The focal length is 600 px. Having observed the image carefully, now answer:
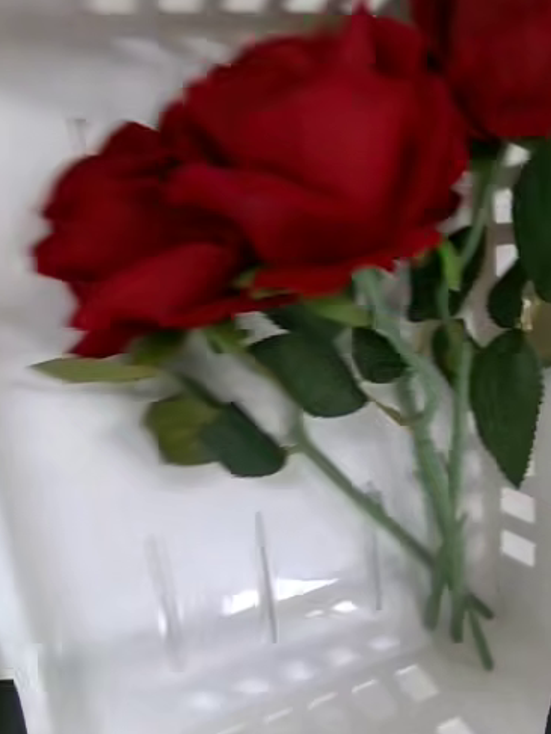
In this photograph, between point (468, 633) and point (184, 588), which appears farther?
point (468, 633)

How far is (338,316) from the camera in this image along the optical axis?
220 millimetres

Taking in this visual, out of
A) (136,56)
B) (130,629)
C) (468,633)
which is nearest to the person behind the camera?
(136,56)

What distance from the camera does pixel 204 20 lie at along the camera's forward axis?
0.765ft

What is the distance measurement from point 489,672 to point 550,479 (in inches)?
4.40

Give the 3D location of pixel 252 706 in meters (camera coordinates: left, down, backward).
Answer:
(0.012, 0.175, -0.294)

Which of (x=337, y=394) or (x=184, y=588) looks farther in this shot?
(x=184, y=588)

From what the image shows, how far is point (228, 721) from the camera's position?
288 millimetres

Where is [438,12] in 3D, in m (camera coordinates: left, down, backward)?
(-0.057, -0.123, -0.212)

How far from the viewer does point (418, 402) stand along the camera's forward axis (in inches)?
12.02

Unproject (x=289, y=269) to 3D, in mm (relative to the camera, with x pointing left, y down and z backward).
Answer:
(-4, -32, -199)

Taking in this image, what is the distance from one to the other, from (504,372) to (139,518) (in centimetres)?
16.8

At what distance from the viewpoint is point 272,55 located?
19.7cm

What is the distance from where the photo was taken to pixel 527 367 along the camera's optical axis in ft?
0.712

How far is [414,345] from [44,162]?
0.185 m

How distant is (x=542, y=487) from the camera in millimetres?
293

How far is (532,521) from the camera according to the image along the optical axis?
0.302 m

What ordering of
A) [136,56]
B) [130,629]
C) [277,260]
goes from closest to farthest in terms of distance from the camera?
[277,260] → [136,56] → [130,629]

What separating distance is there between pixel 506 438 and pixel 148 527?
15.9 centimetres

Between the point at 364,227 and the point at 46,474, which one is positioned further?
the point at 46,474

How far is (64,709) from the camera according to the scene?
25.3 cm

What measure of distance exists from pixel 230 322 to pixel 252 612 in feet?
0.498

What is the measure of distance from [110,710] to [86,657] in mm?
31
